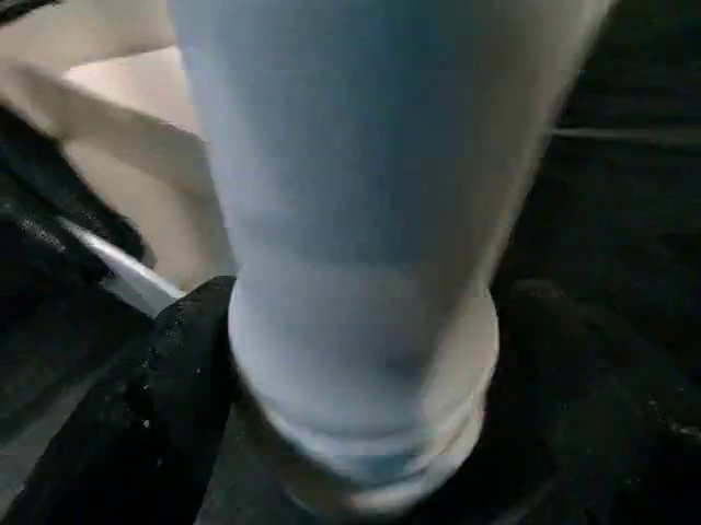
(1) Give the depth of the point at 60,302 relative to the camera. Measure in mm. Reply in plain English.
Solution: The estimated depth of the point at 60,302 from the camera is 179 mm.
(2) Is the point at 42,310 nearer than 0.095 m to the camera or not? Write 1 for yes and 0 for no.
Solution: 0
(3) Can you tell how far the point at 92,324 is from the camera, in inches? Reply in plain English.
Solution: The range from the camera to the point at 92,324 is 6.8 in.
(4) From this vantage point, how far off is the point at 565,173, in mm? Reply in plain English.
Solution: The point at 565,173 is at a depth of 266 mm.
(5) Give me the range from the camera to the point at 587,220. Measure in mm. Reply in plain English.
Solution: The point at 587,220 sits 237 mm from the camera.
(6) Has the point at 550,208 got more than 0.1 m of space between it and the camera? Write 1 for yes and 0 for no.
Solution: 1
